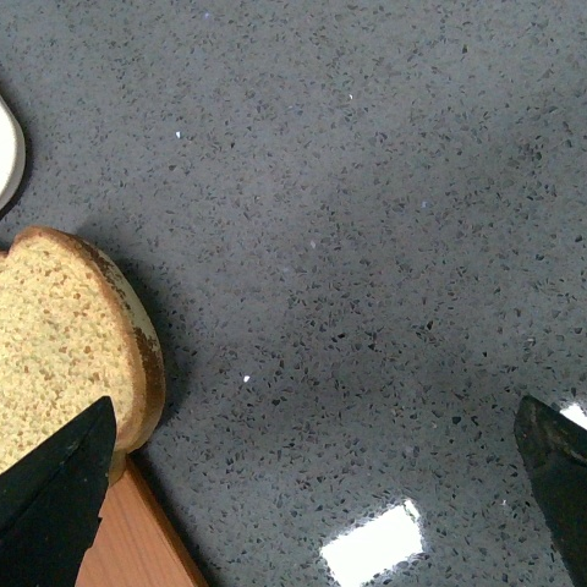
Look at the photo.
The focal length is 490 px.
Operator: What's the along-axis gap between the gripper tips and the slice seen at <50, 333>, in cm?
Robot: 8.5 centimetres.
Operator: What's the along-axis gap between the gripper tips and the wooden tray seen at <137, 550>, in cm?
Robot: 4.8 centimetres.
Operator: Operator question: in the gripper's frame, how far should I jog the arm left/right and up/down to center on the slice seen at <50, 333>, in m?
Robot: Left: 0.094 metres, down: 0.039 metres.
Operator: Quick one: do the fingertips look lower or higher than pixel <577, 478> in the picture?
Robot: Higher.
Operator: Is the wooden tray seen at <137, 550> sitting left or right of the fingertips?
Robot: Left.
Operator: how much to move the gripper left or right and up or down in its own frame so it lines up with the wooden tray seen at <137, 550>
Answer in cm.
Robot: Left: 6.2 centimetres, down: 12.5 centimetres.
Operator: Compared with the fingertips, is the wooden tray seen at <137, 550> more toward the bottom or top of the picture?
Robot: Bottom.
